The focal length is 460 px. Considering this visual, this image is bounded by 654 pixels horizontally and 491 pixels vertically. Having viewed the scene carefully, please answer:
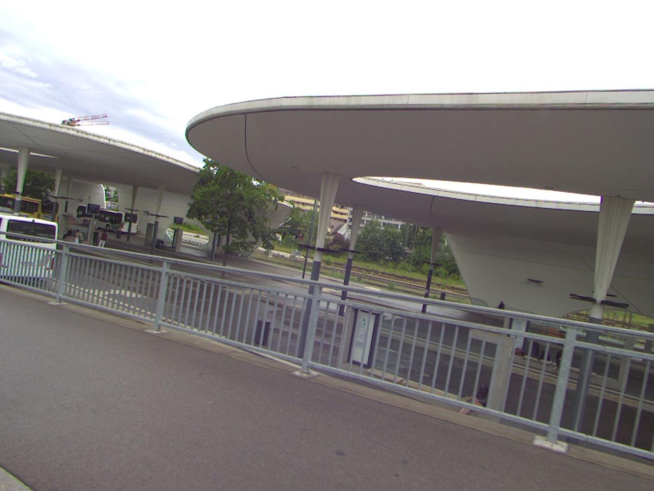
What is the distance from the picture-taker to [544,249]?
39.3m

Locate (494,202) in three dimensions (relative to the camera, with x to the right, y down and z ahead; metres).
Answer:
(7.96, -1.94, 21.72)

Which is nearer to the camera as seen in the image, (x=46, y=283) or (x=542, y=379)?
(x=46, y=283)

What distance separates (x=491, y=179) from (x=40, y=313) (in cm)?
1097

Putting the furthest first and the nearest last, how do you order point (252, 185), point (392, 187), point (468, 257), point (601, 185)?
1. point (468, 257)
2. point (252, 185)
3. point (392, 187)
4. point (601, 185)

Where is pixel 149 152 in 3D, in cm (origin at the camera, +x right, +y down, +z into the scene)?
(-1037, -520, 2753)

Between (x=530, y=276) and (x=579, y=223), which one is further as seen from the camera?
(x=530, y=276)

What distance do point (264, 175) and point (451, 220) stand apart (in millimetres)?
12217

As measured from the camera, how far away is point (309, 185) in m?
23.3

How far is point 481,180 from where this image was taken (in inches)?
521

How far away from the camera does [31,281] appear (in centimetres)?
819

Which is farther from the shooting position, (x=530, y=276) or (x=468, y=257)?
(x=468, y=257)

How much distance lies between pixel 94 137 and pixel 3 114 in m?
4.21

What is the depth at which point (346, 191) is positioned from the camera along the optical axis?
80.1ft

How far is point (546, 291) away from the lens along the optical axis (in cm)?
4095

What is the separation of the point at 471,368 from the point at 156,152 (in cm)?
2146

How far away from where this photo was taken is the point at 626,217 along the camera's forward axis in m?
12.2

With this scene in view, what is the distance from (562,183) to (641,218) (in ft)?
30.5

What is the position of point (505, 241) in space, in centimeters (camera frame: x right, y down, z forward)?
(1555, -28, 3977)

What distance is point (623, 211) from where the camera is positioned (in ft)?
39.9

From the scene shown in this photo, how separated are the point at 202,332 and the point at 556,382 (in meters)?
15.3

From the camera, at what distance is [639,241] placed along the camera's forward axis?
21.3m

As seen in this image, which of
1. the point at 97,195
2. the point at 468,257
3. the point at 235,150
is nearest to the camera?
the point at 235,150
